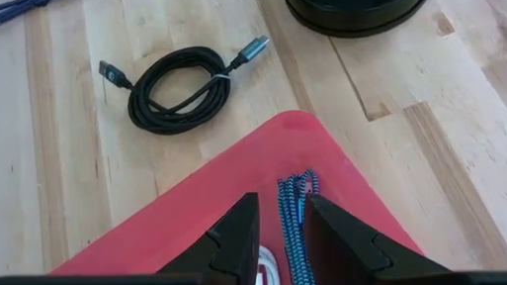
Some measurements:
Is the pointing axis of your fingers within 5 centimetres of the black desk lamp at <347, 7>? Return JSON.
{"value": false}
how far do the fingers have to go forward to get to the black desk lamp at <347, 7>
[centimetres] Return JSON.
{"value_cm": 17.3}
